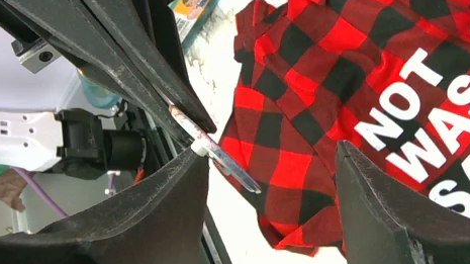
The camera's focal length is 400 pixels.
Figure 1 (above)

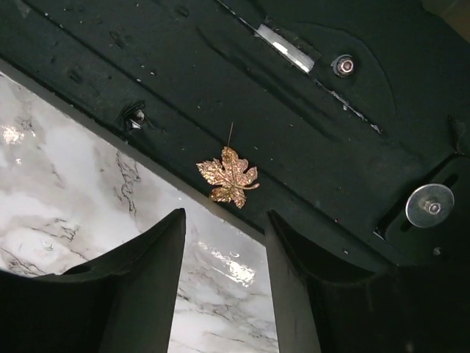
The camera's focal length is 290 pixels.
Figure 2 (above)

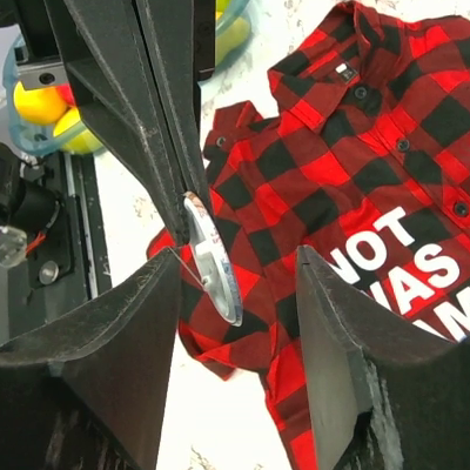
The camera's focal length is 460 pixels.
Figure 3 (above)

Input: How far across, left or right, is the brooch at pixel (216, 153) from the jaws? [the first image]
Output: 0.018 meters to the left
